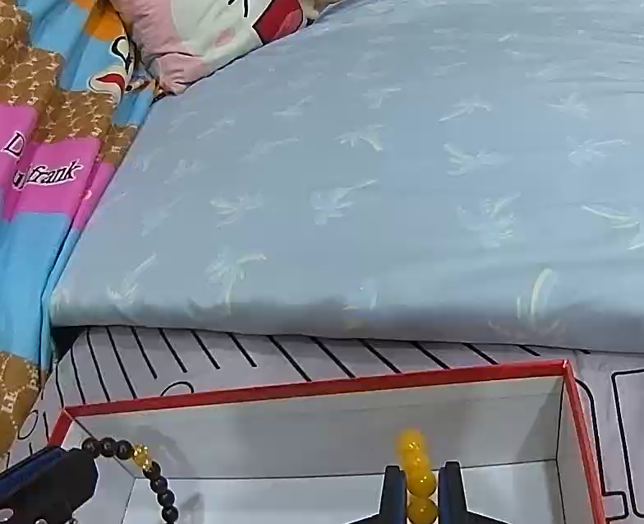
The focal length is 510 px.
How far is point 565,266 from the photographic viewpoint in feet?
0.760

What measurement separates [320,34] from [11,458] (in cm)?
72.4

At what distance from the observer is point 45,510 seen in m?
0.126

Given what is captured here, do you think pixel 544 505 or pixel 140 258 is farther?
pixel 140 258

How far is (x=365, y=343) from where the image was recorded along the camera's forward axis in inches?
10.81

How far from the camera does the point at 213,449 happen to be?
0.216 meters

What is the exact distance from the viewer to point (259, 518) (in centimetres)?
21.3

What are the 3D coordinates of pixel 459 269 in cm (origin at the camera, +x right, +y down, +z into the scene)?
(7.0, 0.3, 25.3)

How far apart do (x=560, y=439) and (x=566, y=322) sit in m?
0.066

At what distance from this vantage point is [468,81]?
0.456 metres

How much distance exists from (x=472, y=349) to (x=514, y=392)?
3.16 inches

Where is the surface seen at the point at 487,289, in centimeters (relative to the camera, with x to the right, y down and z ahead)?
(7.9, 1.2, 23.6)

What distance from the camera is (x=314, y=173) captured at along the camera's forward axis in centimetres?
38.0

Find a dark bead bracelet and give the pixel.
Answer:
(138, 504)

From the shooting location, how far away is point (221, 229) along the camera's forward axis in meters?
0.355

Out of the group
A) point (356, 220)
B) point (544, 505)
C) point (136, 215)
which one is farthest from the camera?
point (136, 215)

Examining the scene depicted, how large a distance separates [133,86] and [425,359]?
65.4 centimetres

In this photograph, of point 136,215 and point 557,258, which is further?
point 136,215
